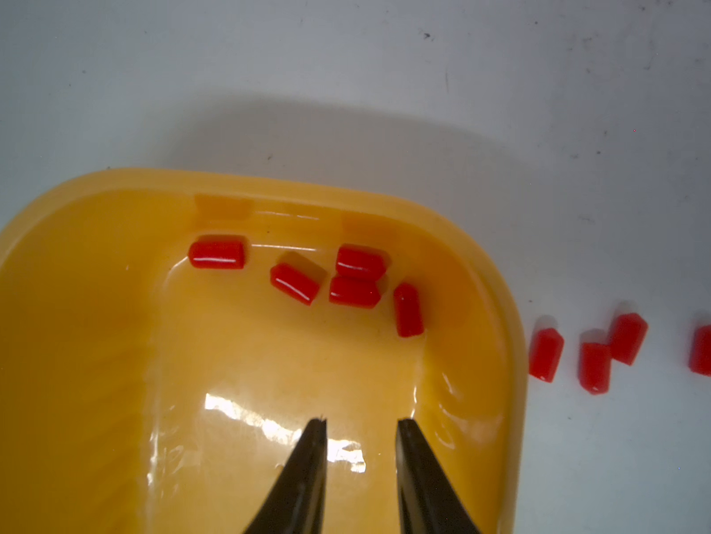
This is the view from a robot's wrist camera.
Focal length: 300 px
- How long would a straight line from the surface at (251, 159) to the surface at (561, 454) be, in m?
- 0.215 metres
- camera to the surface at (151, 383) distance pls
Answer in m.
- 0.147 metres
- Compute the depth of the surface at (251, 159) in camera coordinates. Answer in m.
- 0.148 metres
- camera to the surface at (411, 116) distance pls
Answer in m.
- 0.150 metres
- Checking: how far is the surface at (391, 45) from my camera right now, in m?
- 0.149 metres
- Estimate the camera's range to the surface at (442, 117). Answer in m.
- 0.151 metres
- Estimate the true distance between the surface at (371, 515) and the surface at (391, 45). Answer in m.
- 0.222 metres
